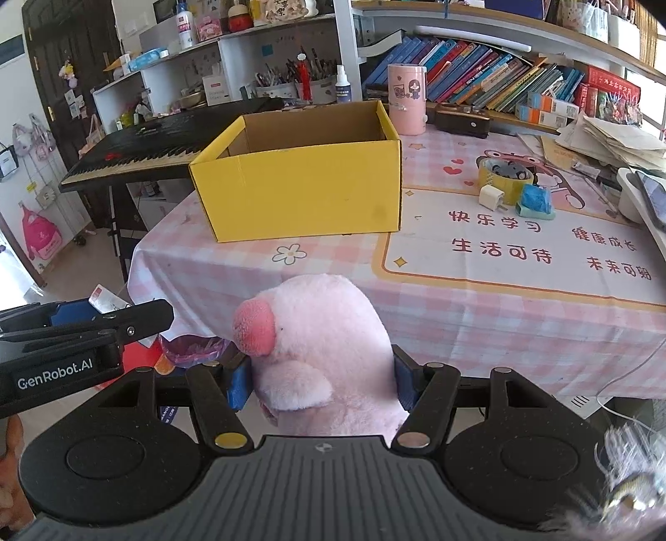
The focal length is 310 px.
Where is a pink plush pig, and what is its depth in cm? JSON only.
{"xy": [316, 341], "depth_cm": 11.0}
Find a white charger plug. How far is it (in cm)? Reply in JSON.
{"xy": [491, 196], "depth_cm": 36.5}
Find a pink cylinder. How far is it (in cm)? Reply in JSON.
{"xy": [407, 98], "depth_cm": 55.1}
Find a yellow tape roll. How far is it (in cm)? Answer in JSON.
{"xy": [505, 175], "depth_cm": 37.4}
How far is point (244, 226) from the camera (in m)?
0.367
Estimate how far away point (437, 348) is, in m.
0.327
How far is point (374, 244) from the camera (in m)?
0.350
